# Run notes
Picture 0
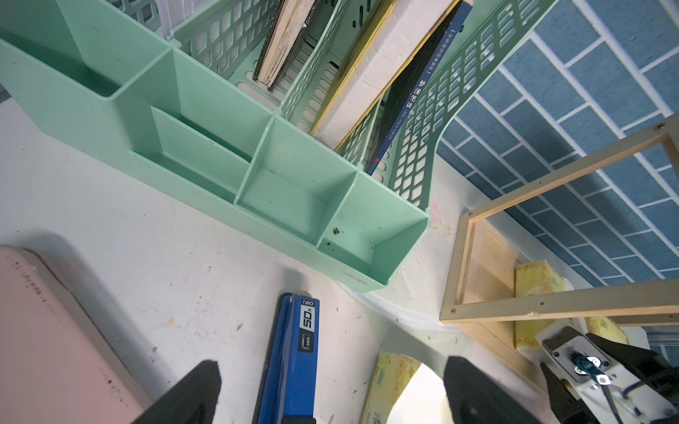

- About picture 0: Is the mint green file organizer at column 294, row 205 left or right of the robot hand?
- left
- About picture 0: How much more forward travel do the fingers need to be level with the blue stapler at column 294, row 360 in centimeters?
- roughly 5.5 cm
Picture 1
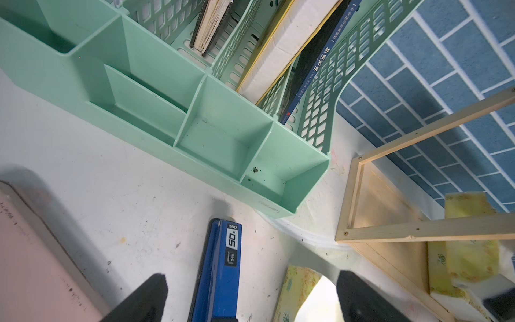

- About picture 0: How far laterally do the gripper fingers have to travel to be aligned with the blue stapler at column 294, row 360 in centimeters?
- 2.8 cm left
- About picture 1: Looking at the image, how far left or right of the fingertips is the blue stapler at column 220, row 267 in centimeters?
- 3.0 cm left
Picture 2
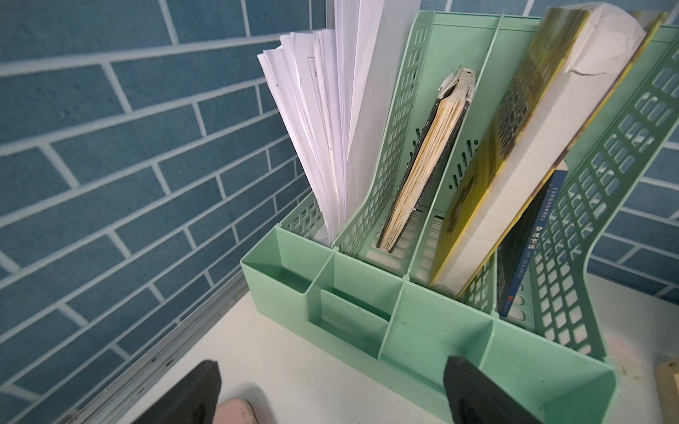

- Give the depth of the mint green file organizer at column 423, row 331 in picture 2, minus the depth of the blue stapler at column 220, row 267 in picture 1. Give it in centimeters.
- 8.8 cm
